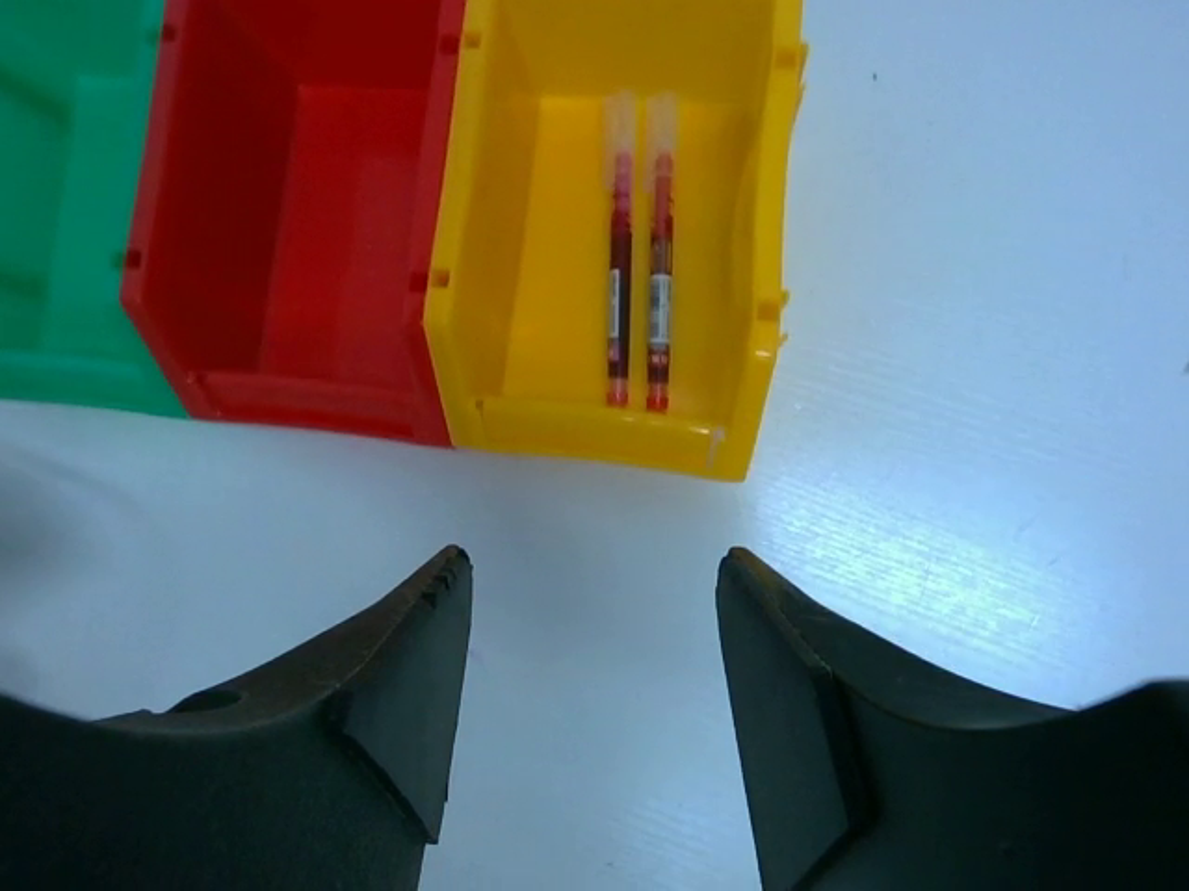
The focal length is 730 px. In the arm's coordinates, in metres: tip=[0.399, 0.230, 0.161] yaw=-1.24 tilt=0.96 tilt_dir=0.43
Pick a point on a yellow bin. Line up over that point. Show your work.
Yellow bin: at (517, 310)
Where the gripper would land: (654, 546)
Offset right in the image ~ -0.058 m
Offset up in the image ~ 0.105 m
Image right, in the arm's axes = (cos(yaw), sin(yaw)) = (cos(-1.24), sin(-1.24)) = (0.325, -0.946)
Image up, in the arm's axes = (-sin(yaw), cos(yaw)) = (0.946, 0.325)
Move = offset right * image right + offset up * image up = -0.058 * (0.325, -0.946) + 0.105 * (0.946, 0.325) = (0.080, 0.089) m
New position = tip + move = (0.399, 0.230) + (0.080, 0.089) = (0.479, 0.319) m
Length of the move = sqrt(0.080**2 + 0.089**2) = 0.120 m
Lined up before moving (within 0.02 m)? 0.120 >= 0.02, so no
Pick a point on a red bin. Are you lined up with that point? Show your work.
Red bin: at (283, 245)
Where the gripper would land: (654, 546)
Offset right in the image ~ -0.170 m
Offset up in the image ~ 0.141 m
Image right, in the arm's axes = (cos(yaw), sin(yaw)) = (cos(-1.24), sin(-1.24)) = (0.325, -0.946)
Image up, in the arm's axes = (-sin(yaw), cos(yaw)) = (0.946, 0.325)
Move = offset right * image right + offset up * image up = -0.170 * (0.325, -0.946) + 0.141 * (0.946, 0.325) = (0.078, 0.207) m
New position = tip + move = (0.399, 0.230) + (0.078, 0.207) = (0.477, 0.437) m
Length of the move = sqrt(0.078**2 + 0.207**2) = 0.221 m
Lined up (within 0.02 m)? 0.221 >= 0.02, so no
